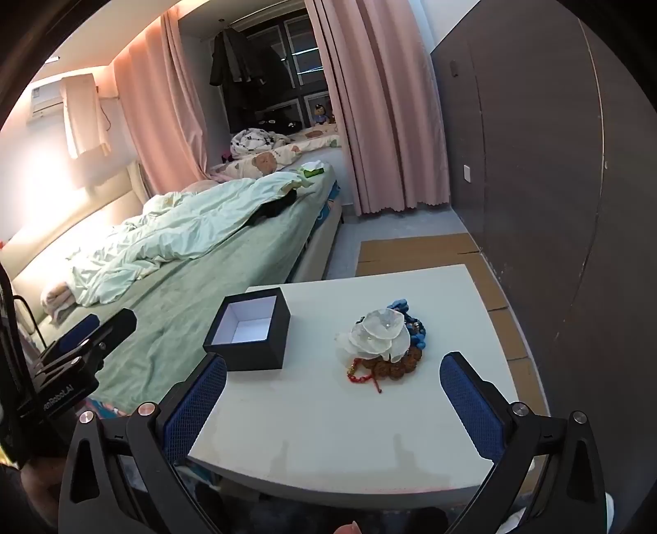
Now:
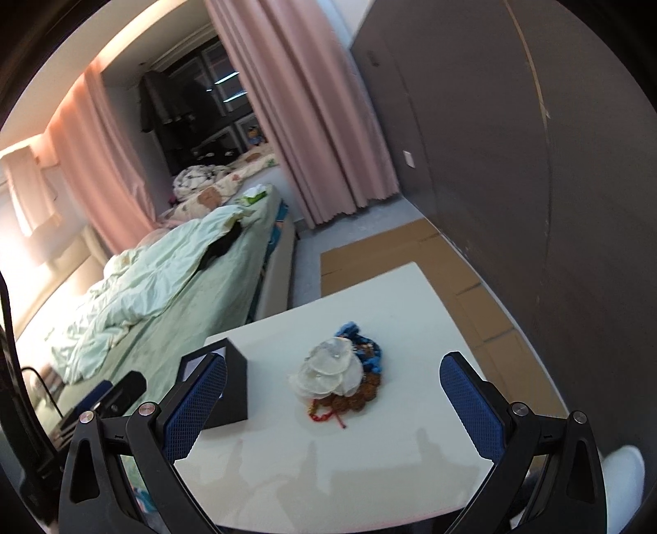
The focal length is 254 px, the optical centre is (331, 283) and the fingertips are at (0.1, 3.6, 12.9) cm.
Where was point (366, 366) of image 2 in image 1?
[413, 340]
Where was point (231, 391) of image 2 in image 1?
[273, 339]
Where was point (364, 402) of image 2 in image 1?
[403, 373]
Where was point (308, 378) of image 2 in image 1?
[360, 338]
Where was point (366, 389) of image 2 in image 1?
[408, 360]
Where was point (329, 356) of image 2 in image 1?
[380, 324]
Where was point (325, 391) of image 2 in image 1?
[374, 352]
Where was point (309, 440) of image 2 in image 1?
[342, 399]
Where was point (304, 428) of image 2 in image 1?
[339, 386]
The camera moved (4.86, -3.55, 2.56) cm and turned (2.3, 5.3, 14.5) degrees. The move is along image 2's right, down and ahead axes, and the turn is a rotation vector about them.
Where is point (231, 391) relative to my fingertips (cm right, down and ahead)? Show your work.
Same point in image 1: (273, 339)
Lens distortion: too large to triangulate
Depth: about 29.2 cm
Right of the camera: about -13.2 cm
Down from the camera: about 14.2 cm
From the fingertips = (right, down, depth) - fingertips = (-13.2, 14.2, 29.2) - (0.1, 3.6, 12.9) = (-13.3, 10.6, 16.3) cm
Between the fingers? no
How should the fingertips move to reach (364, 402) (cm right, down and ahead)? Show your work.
Same point in image 1: (403, 373)
Lens distortion: too large to triangulate
Depth: about 25.3 cm
Right of the camera: about 3.5 cm
Down from the camera: about 13.0 cm
From the fingertips = (right, down, depth) - fingertips = (3.5, 13.0, 25.3) - (0.1, 3.6, 12.9) = (3.4, 9.4, 12.4) cm
Between the fingers? no
